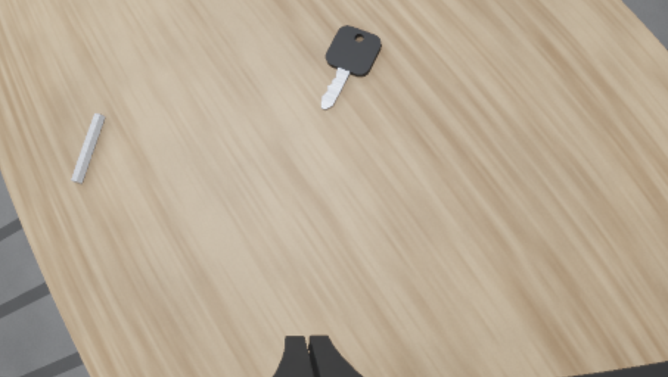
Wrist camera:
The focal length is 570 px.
**Pixel 339,84 from pixel 198,27, distance (meters)? No need to be exact.**
0.08m

**Can you tell how far the key at 350,59 is from the camera (meters)? No need to be exact.**
0.24m

**Which lies at the greater depth: pixel 603,89 or pixel 198,27?**
pixel 198,27

